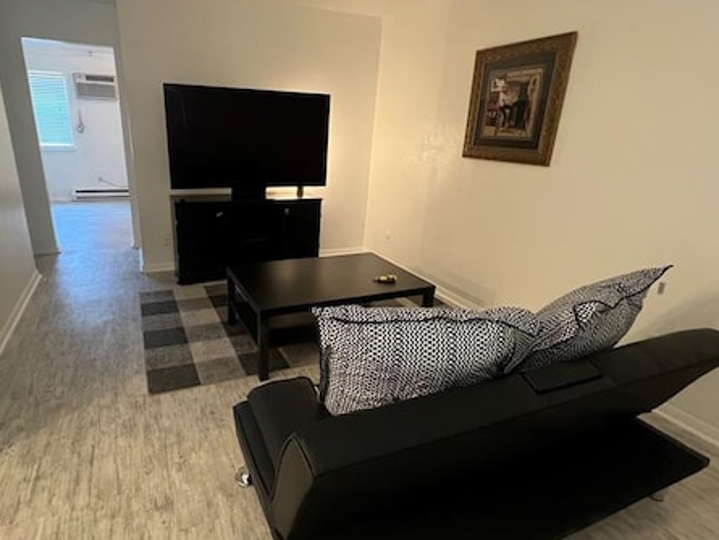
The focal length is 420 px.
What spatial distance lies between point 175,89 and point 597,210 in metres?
3.06

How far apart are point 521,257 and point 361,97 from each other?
2.38 m

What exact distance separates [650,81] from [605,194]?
583mm

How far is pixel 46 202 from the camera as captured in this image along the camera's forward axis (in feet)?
13.0

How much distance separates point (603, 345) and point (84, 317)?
3107mm

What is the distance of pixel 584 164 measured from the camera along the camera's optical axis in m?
2.68

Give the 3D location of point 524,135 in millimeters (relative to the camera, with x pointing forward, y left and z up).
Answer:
(2978, -1065, 892)

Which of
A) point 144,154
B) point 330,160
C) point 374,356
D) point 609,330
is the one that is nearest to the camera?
point 374,356

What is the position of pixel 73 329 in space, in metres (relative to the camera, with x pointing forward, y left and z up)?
(2.67, 1.97, -0.41)

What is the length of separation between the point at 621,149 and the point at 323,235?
9.43 feet

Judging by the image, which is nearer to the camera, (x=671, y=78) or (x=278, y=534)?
(x=278, y=534)

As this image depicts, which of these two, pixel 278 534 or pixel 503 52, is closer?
pixel 278 534

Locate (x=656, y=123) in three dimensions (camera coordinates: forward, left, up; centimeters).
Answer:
(233, -146, 73)

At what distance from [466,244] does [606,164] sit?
45.3 inches

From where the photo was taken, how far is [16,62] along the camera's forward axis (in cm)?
351

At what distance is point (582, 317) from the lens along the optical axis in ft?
4.10

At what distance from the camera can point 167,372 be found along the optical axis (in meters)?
2.30

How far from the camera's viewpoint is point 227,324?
2947mm

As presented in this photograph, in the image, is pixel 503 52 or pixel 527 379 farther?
pixel 503 52

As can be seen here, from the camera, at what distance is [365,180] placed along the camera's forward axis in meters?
4.71

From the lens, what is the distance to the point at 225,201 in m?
3.62

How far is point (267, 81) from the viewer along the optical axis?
3.92m

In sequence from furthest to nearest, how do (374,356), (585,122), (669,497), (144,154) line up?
(144,154)
(585,122)
(669,497)
(374,356)
